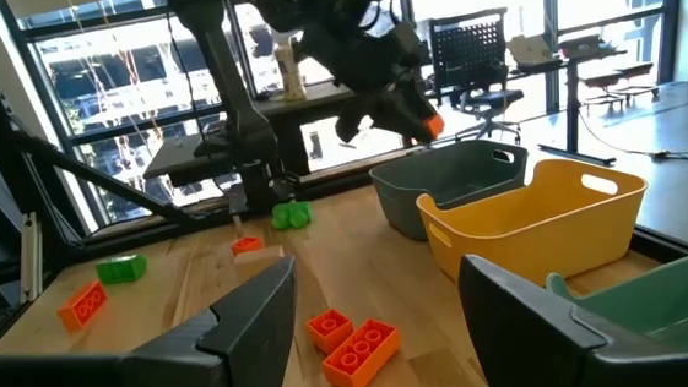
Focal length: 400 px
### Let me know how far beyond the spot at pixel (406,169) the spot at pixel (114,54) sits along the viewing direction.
It's 238 cm deeper.

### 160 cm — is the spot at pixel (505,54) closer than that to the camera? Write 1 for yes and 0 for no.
0

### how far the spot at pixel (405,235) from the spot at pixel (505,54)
Just about 239 cm.

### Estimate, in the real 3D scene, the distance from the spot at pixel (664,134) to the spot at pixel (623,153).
Around 51 cm.

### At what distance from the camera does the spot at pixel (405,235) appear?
It's about 56 cm away.

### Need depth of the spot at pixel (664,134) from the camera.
Approximately 317 cm.

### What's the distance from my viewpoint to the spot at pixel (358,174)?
Close to 82 cm.

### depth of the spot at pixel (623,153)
Roughly 299 cm from the viewpoint.

